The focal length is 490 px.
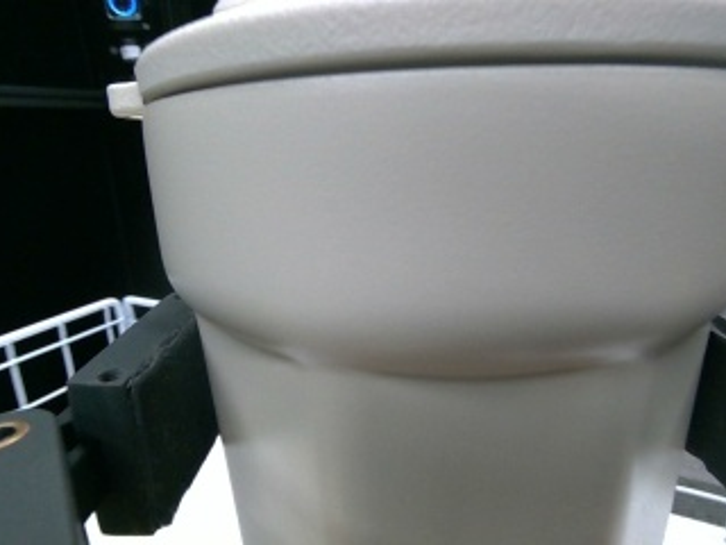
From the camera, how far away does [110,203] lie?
3.861 feet

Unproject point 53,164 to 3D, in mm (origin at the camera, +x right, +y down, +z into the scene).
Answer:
(-632, -221, 1052)

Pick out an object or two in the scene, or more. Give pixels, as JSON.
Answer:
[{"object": "cup", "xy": [463, 282]}]

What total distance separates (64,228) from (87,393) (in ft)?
3.910

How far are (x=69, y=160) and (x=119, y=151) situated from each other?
0.121m

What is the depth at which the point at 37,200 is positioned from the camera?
40.78 inches

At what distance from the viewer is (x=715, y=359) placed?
0.073 m

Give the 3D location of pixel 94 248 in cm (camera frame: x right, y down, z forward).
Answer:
(-60.6, -5.4, 115.8)

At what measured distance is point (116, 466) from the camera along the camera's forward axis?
2.76 inches

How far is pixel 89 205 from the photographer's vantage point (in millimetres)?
1131

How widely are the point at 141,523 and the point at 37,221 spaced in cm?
116.1

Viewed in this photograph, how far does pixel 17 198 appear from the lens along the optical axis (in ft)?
3.286

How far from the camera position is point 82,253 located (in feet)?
3.739

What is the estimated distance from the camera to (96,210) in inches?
45.12

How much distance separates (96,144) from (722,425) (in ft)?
4.168
